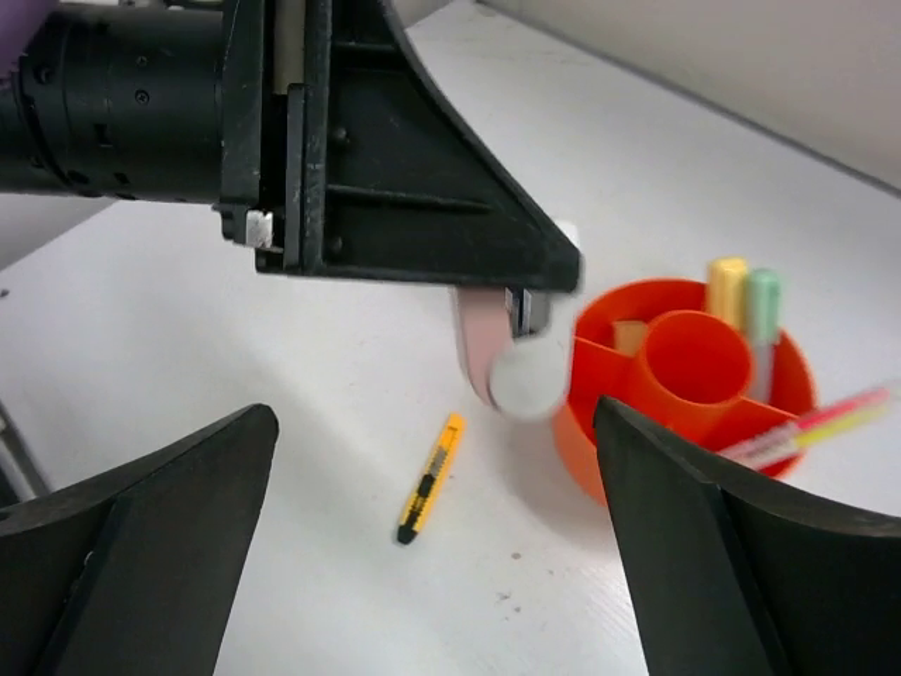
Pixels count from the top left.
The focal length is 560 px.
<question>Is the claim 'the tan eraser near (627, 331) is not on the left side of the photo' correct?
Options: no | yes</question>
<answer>yes</answer>
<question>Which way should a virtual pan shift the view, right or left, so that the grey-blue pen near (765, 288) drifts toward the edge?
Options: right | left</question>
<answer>left</answer>
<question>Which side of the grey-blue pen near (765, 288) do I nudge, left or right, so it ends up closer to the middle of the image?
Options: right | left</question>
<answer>right</answer>
